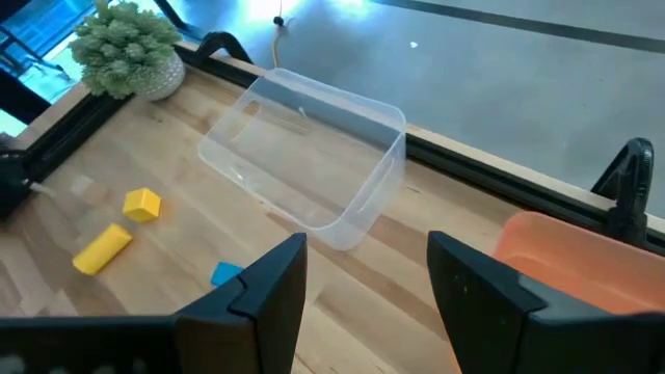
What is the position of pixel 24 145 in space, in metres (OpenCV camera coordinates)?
(-0.576, -0.076, 0.610)

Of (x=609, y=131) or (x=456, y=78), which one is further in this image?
(x=456, y=78)

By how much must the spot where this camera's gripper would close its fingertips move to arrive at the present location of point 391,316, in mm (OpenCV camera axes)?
(36, 98, 196)

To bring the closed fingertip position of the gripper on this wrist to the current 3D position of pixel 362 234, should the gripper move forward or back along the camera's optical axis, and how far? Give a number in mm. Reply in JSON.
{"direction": "forward", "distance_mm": 228}

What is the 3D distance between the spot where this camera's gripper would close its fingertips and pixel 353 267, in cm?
23.6

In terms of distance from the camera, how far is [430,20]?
5.822 feet

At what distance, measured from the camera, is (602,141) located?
3.961 ft

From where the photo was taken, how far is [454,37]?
166.1 centimetres

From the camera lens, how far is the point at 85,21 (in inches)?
18.72

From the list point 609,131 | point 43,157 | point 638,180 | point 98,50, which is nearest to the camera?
point 638,180

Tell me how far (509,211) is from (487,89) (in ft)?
4.282

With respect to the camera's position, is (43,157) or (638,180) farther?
(43,157)

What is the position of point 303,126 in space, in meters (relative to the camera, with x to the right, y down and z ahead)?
(-0.047, -0.082, 0.448)

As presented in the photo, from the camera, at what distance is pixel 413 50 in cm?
169.5

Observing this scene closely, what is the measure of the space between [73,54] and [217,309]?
1.947 feet

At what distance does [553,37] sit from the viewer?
1.502 m

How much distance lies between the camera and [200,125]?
51.1 cm

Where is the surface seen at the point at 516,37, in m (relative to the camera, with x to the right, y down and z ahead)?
(0.823, -0.695, 1.553)

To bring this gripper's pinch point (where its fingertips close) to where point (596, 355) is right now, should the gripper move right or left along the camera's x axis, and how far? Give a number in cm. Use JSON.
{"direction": "right", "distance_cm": 2.4}

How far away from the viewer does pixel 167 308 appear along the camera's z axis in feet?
1.223

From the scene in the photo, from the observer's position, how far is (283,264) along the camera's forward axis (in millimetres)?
82

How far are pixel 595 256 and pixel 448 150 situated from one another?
6.25 inches

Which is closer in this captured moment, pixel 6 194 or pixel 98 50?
pixel 98 50

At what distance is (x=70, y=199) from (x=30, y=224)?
0.226 feet

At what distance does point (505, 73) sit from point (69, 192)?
1.575 meters

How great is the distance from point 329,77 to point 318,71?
9.8 centimetres

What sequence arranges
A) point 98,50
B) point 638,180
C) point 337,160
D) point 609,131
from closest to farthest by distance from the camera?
point 638,180 < point 337,160 < point 98,50 < point 609,131
